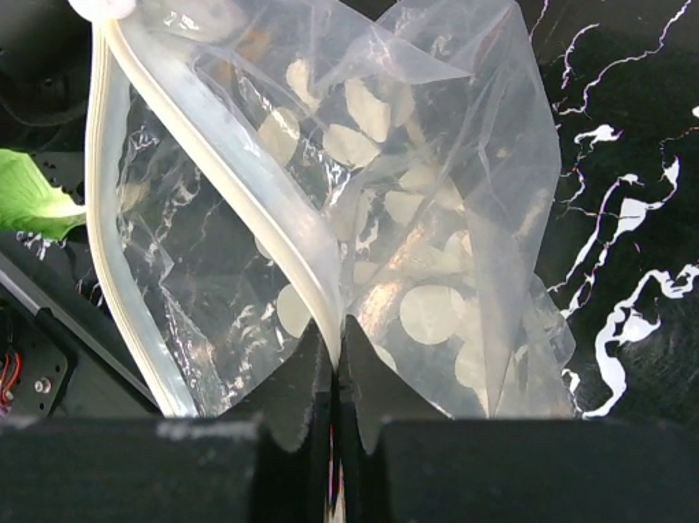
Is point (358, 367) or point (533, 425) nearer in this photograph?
point (533, 425)

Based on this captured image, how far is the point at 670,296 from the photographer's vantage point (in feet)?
0.93

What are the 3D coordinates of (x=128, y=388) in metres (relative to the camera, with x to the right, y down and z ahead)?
(-0.185, 0.106, 0.445)

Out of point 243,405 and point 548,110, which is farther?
point 548,110

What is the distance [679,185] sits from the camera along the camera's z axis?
0.28 metres

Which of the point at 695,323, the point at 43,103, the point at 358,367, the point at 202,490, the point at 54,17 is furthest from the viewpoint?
the point at 695,323

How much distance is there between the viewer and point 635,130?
0.29m

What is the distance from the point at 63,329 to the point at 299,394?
1.526 feet

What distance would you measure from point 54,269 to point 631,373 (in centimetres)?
47.6

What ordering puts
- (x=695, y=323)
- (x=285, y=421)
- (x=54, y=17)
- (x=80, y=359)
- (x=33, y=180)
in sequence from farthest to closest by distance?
(x=80, y=359)
(x=33, y=180)
(x=695, y=323)
(x=54, y=17)
(x=285, y=421)

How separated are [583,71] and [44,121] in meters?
0.29

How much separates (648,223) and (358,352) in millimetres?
244

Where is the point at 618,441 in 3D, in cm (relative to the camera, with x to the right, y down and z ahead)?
(1.7, 1.1, 3.3)

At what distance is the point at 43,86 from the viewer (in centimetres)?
23.6

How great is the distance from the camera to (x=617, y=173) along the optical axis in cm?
29.8

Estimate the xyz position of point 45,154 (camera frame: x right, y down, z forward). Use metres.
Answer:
(-0.185, -0.065, 0.320)

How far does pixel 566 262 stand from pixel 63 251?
1.404 feet

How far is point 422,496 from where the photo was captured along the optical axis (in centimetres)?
3.1

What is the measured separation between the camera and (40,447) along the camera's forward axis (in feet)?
0.11

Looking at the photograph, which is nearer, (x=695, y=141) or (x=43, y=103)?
(x=43, y=103)

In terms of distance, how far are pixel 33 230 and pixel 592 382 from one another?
42.0 cm

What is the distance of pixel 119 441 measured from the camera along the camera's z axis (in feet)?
0.11

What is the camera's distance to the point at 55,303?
0.49 meters
